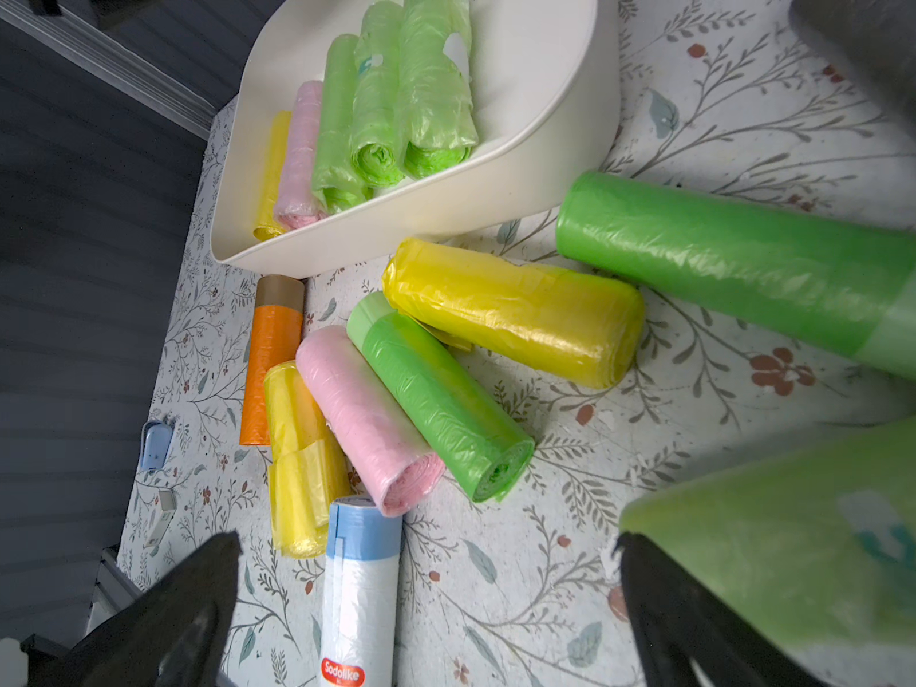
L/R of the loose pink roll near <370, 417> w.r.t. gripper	left
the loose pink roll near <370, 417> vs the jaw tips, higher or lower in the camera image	higher
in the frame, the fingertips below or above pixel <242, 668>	above
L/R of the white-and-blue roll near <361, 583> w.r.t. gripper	left
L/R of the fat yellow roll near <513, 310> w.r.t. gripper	right
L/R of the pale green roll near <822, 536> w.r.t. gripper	right
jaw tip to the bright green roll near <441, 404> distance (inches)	5
